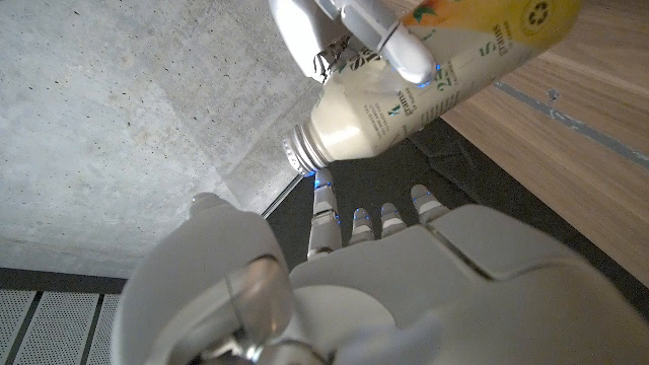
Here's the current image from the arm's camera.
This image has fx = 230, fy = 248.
Distance to the spot at (90, 29) exceeds distance to the spot at (578, 61) by how much? Give it in mm.
Answer: 344 millimetres
In this image, which is closer: the spot at (243, 104) or the spot at (76, 311)?
Answer: the spot at (243, 104)
The spot at (106, 338) or the spot at (471, 26), which one's closer?
Answer: the spot at (471, 26)
What's the camera depth reading for the spot at (102, 282)? Give it in mm.
Answer: 1103 millimetres
